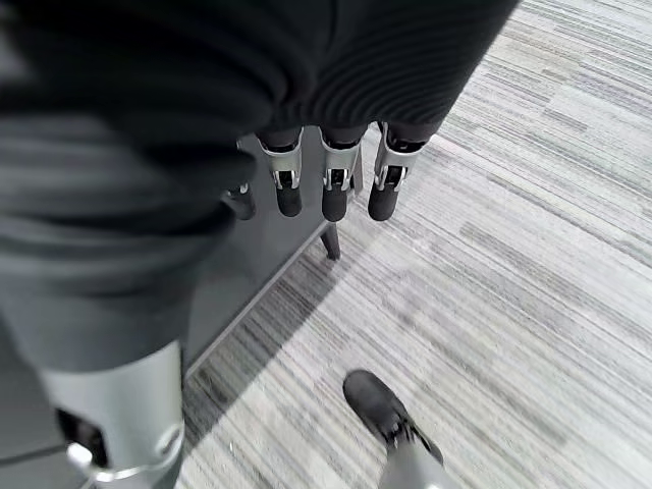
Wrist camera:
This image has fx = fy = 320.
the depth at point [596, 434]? About 46.9 cm
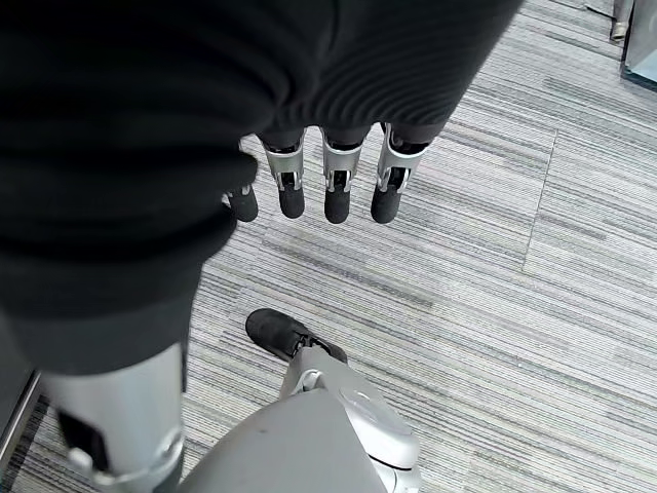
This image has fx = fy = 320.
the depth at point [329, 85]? About 7.1 cm
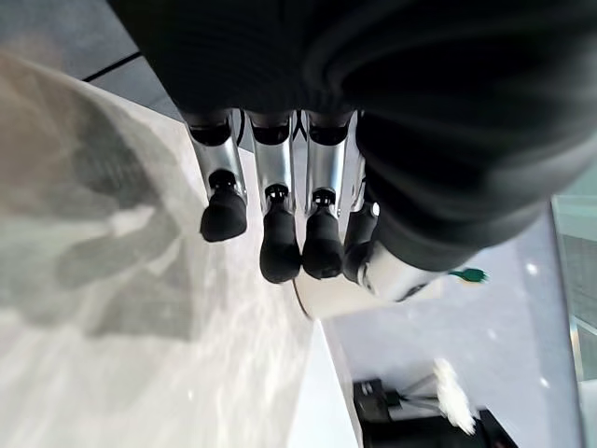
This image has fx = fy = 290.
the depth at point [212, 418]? About 12.6 cm
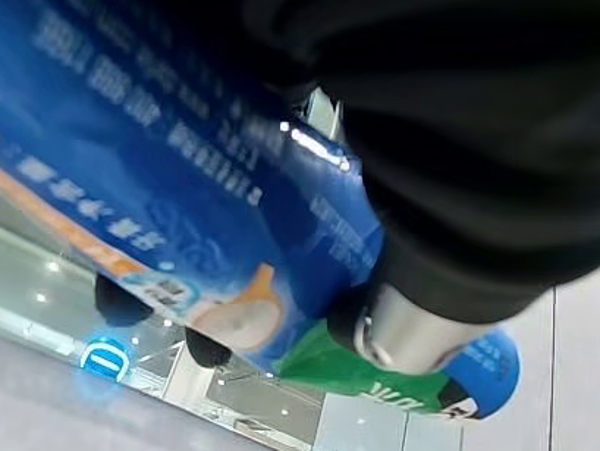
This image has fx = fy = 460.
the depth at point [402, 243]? About 7.7 cm
